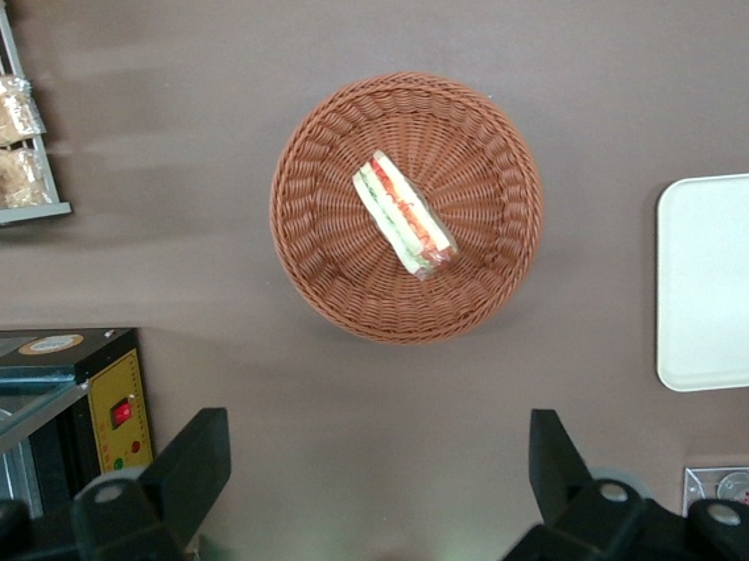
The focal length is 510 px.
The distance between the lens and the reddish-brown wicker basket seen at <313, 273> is 58.3 cm.
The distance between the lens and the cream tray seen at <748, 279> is 61.3 cm.
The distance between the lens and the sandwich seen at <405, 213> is 50.3 cm.
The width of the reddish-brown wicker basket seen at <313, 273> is 29.1 cm.
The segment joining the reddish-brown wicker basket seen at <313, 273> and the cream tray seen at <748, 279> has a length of 51.9 cm.
